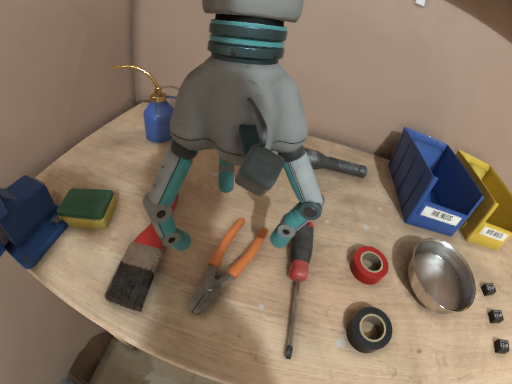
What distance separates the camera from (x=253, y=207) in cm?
42.8

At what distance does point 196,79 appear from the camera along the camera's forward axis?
167 millimetres

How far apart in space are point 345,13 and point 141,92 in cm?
66.5

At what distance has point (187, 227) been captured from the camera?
1.227 ft

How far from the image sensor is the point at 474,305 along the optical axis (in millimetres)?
294

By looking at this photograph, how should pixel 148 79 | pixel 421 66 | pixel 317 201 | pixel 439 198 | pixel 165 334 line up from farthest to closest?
pixel 148 79
pixel 439 198
pixel 421 66
pixel 165 334
pixel 317 201

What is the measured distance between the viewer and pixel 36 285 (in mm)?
457

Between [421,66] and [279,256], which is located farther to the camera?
[421,66]

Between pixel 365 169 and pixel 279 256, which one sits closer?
pixel 279 256

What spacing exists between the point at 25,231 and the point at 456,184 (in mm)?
873

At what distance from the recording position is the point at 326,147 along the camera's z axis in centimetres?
63.5

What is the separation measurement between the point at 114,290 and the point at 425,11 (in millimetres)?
814

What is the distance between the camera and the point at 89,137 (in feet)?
1.777

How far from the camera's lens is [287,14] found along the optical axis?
13.5cm

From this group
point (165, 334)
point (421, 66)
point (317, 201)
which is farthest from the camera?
point (421, 66)

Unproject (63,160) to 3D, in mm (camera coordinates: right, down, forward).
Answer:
(-458, -75, 457)

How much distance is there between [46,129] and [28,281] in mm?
405

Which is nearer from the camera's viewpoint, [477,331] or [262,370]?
[262,370]

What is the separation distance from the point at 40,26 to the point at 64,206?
1.341 ft

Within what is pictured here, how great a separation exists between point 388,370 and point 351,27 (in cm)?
67.1

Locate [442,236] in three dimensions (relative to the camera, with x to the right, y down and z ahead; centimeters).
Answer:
(41.0, 9.8, 42.6)

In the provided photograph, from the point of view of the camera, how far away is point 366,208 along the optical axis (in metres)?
0.465

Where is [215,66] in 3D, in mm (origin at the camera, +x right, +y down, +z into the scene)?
(-29, -90, 159)
